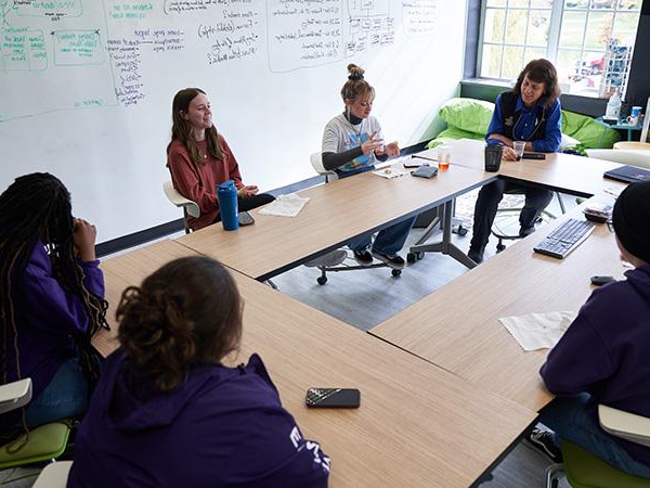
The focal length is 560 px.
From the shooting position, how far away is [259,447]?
38.5 inches

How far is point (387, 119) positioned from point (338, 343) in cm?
442

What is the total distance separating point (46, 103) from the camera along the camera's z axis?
3431 millimetres

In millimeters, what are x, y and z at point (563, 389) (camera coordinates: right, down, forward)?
(604, 368, 1403)

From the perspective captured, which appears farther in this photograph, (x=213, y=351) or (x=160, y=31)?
(x=160, y=31)

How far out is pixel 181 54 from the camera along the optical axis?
3962 mm

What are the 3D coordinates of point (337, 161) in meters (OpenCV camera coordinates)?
(0.07, -0.48, 3.24)

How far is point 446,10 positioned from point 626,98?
206 centimetres

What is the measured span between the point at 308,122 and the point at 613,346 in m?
4.01

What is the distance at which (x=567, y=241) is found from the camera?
2297 millimetres

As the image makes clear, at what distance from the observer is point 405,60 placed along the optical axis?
569 cm

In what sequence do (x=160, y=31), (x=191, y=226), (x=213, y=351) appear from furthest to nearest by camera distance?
1. (x=160, y=31)
2. (x=191, y=226)
3. (x=213, y=351)

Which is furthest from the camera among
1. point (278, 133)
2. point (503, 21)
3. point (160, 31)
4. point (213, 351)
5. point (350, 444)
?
point (503, 21)

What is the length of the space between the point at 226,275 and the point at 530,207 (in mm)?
3105

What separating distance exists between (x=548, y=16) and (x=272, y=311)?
5.27 meters

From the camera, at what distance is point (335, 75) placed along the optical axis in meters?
5.08

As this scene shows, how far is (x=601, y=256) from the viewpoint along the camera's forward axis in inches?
85.7

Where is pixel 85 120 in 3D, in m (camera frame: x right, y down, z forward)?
(-1.54, -0.79, 3.62)

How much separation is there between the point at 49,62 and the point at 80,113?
0.34 meters

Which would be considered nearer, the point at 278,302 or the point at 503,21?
the point at 278,302

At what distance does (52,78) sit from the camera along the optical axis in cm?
342

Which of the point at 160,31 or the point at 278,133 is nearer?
the point at 160,31

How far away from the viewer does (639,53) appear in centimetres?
487
